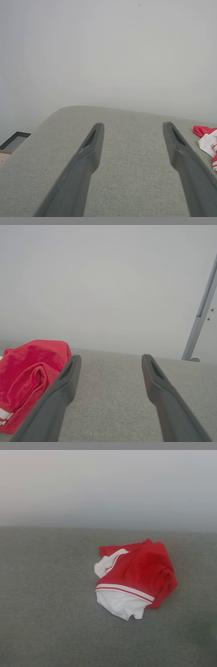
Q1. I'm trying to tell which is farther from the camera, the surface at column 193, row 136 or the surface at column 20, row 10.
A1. surface at column 20, row 10

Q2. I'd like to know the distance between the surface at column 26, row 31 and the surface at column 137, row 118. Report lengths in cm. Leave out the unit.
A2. 53.8

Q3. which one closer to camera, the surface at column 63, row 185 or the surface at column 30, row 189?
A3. surface at column 63, row 185

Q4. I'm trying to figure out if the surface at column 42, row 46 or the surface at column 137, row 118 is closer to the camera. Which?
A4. surface at column 137, row 118

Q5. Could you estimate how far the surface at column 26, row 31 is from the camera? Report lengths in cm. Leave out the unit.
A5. 60.6

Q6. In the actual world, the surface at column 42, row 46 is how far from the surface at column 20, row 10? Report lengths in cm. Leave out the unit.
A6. 14.0

